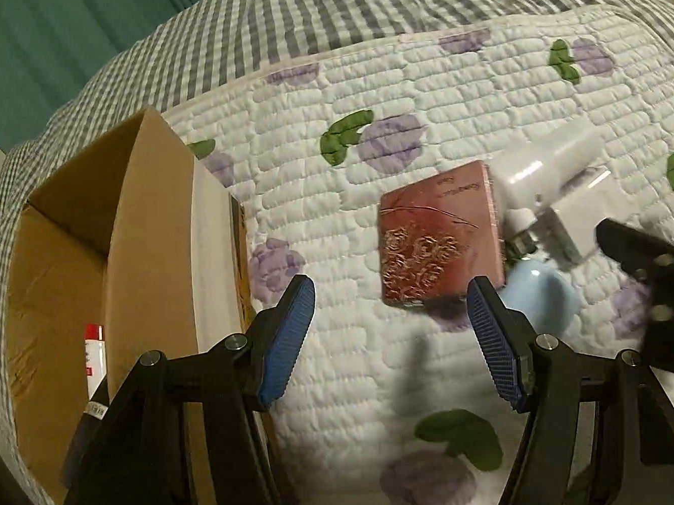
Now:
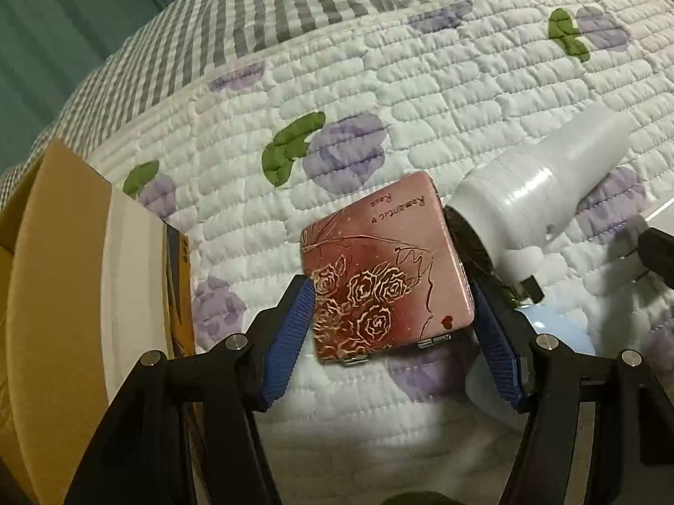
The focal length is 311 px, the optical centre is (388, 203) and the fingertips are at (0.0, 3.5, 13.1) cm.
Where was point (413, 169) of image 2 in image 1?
[446, 159]
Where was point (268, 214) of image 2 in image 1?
[326, 187]
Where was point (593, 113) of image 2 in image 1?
[577, 125]
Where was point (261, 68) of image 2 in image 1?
[315, 69]
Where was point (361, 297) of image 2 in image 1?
[423, 256]
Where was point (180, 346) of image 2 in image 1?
[242, 300]
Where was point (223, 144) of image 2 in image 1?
[284, 129]
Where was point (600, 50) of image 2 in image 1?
[589, 75]
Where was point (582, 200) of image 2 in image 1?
[565, 188]
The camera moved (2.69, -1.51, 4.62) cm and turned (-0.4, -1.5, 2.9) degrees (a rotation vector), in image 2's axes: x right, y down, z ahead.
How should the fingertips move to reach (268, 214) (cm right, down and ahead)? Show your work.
In image 1: (326, 187)
Lens distortion: too large to triangulate
Depth ≈ 15.2 cm
Right of the camera ≈ -6.2 cm
Down from the camera ≈ 0.6 cm
From the fingertips = (right, down, depth) − fingertips = (-6.2, 0.6, 15.2) − (0.0, 3.5, 13.1) = (-6.2, -2.9, 2.1) cm
Between the fingers? no
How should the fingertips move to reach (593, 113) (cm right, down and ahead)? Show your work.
In image 1: (577, 125)
Lens distortion: too large to triangulate
Depth ≈ 12.2 cm
Right of the camera ≈ 9.9 cm
Down from the camera ≈ -4.4 cm
From the fingertips = (right, down, depth) − fingertips = (9.9, -4.4, 12.2) − (0.0, 3.5, 13.1) = (9.9, -7.9, -0.9) cm
Between the fingers? no
